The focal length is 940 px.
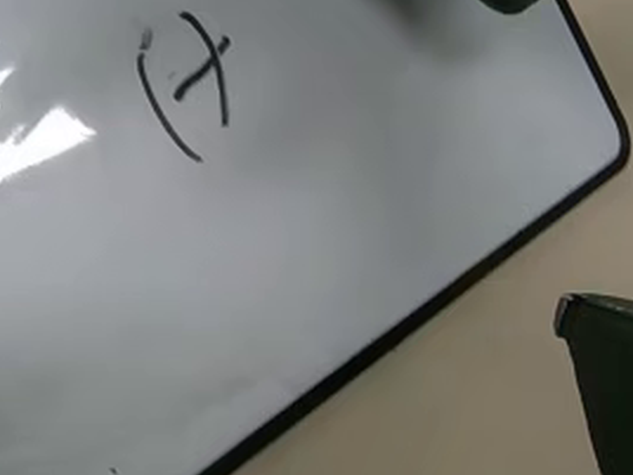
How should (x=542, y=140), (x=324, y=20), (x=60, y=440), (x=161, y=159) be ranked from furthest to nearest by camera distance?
1. (x=542, y=140)
2. (x=324, y=20)
3. (x=161, y=159)
4. (x=60, y=440)

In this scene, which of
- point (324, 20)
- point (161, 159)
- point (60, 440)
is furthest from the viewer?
point (324, 20)

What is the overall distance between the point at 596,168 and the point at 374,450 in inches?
4.69

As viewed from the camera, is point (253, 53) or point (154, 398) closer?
point (154, 398)

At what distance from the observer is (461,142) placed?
244 millimetres

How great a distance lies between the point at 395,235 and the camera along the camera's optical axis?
0.22 m

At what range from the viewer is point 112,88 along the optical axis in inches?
7.19

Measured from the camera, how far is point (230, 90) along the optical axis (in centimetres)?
20.1

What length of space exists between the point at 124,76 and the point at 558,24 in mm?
149

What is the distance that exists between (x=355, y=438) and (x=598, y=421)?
10.5 cm

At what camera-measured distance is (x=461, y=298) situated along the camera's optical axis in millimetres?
236

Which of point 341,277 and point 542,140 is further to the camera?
point 542,140

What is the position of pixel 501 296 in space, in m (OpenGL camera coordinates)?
(0.046, -0.015, -0.244)

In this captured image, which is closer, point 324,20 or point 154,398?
point 154,398

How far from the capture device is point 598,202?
11.05 inches

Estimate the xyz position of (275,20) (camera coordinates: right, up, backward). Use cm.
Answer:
(-1.0, 4.9, -21.4)

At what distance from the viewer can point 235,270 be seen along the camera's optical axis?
191 millimetres

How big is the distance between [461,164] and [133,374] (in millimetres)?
109

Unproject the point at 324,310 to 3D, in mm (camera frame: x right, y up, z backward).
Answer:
(1, -16, -204)

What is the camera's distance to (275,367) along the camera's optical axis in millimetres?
192

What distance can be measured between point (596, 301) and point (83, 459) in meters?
0.10

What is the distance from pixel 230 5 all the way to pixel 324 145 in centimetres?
3.8

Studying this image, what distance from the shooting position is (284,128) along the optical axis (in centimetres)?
20.8
